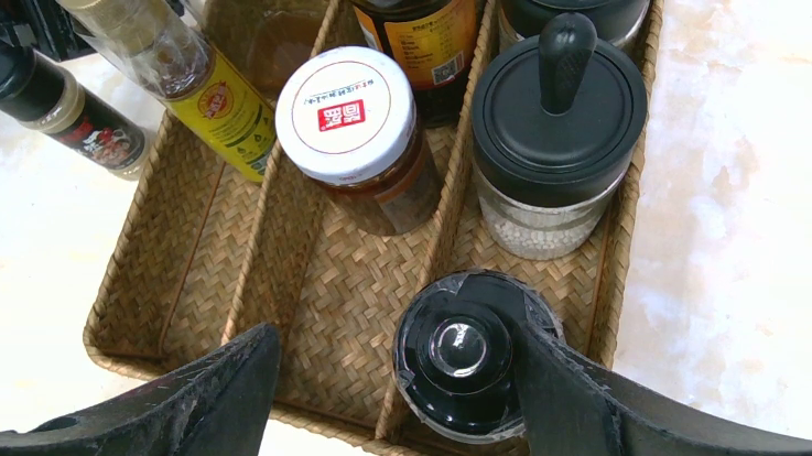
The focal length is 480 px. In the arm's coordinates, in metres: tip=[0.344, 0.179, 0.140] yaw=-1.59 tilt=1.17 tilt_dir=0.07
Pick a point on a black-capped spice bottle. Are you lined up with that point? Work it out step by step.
Black-capped spice bottle: pixel (10, 79)
Where the gripper would land if lowered straight down: (400, 336)
Error right in the picture ~ -0.205 m
Error up in the picture ~ 0.135 m
Picture right, in the arm's axes = (cos(yaw), sin(yaw)) = (cos(-1.59), sin(-1.59)) = (-0.019, -1.000)
Picture up, in the arm's axes = (-sin(yaw), cos(yaw)) = (1.000, -0.019)
Move = error right * picture right + error up * picture up = -0.205 * (-0.019, -1.000) + 0.135 * (1.000, -0.019) = (0.139, 0.202) m
New position = tip + move = (0.344, 0.179) + (0.139, 0.202) = (0.483, 0.381) m
Length of the move = sqrt(0.139**2 + 0.202**2) = 0.245 m
Lined up (within 0.02 m)? 0.245 >= 0.02, so no
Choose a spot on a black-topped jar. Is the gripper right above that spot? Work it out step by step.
Black-topped jar: pixel (467, 313)
Where the gripper would land if lowered straight down: (400, 336)
Error right in the picture ~ 0.024 m
Error up in the picture ~ 0.002 m
Picture right, in the arm's axes = (cos(yaw), sin(yaw)) = (cos(-1.59), sin(-1.59)) = (-0.019, -1.000)
Picture up, in the arm's axes = (-sin(yaw), cos(yaw)) = (1.000, -0.019)
Move = error right * picture right + error up * picture up = 0.024 * (-0.019, -1.000) + 0.002 * (1.000, -0.019) = (0.002, -0.024) m
New position = tip + move = (0.344, 0.179) + (0.002, -0.024) = (0.346, 0.155) m
Length of the move = sqrt(0.002**2 + (-0.024)**2) = 0.024 m
Lined up (within 0.02 m)? 0.024 >= 0.02, so no
